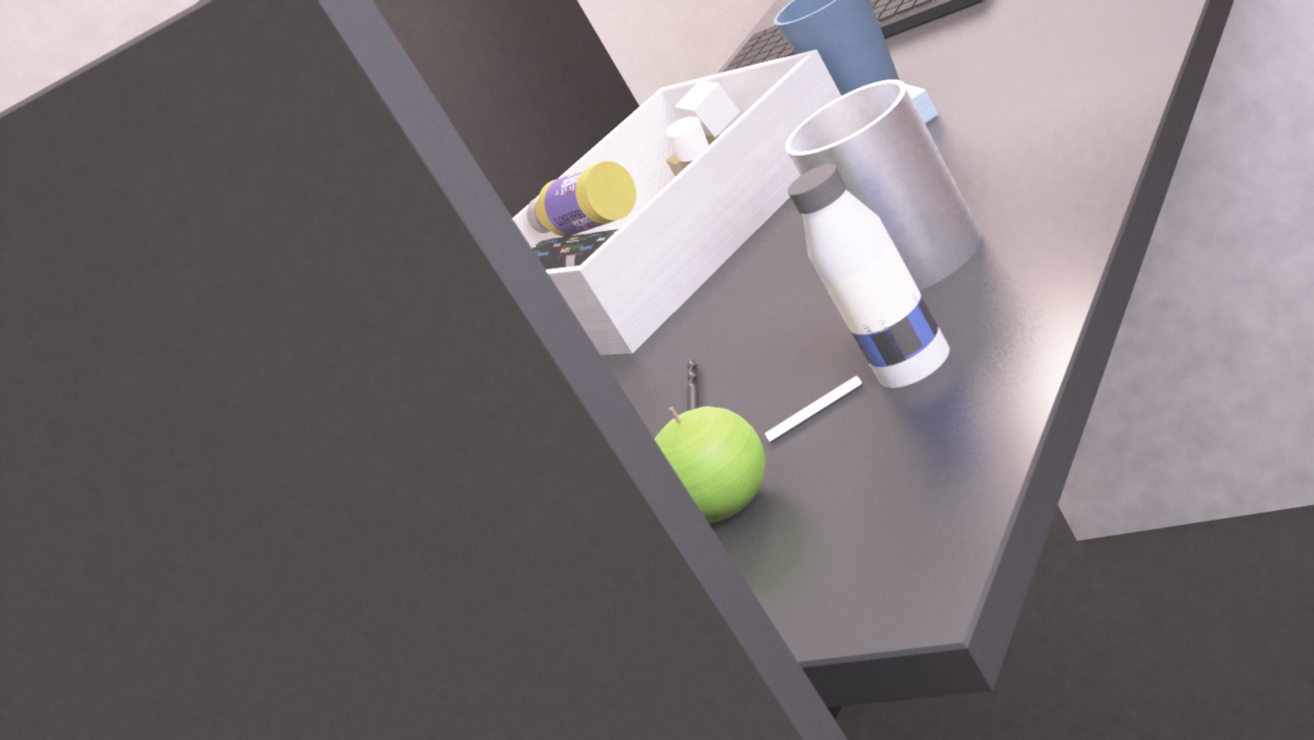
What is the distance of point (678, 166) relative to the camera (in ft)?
4.46

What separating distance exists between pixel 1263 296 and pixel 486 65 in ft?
3.03

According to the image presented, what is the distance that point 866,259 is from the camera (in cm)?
90.6

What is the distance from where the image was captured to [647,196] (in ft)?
4.78

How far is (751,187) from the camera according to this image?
1.27m

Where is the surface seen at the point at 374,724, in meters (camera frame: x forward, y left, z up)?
(0.702, 0.120, -0.151)

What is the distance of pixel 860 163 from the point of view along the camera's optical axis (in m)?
1.00

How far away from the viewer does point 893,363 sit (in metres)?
0.93

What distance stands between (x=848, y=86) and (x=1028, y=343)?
0.49 m

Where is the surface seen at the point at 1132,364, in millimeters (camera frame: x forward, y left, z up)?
(2001, -577, 6)

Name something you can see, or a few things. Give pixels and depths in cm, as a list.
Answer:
- block (709, 107): 135.8 cm

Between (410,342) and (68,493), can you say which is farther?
(68,493)

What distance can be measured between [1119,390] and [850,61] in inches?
33.86

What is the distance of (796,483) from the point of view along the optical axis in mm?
912

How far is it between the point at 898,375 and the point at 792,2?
1.752 ft

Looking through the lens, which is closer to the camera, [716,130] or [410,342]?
[410,342]

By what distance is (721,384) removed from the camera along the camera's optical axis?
3.518 feet

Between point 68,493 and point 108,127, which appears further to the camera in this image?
point 68,493
